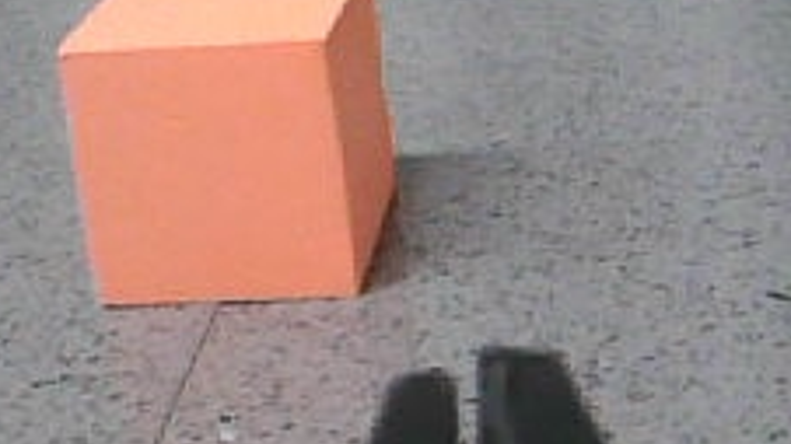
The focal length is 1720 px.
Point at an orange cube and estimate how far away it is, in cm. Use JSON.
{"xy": [222, 85], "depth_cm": 37.2}
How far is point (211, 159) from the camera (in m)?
0.38
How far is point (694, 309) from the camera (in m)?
0.36
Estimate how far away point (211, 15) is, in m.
0.39
